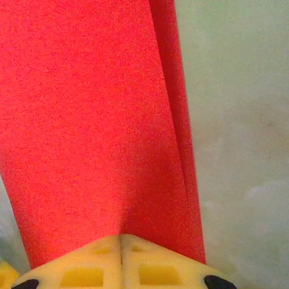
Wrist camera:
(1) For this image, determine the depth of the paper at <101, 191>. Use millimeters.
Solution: 92 millimeters
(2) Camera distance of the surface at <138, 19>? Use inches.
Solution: 2.6 inches
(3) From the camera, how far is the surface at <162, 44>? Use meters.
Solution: 0.065 meters
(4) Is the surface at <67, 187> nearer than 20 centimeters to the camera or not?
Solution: yes
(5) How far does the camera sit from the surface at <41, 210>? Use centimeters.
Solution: 11.7 centimeters
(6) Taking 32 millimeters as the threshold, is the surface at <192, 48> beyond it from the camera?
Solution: yes
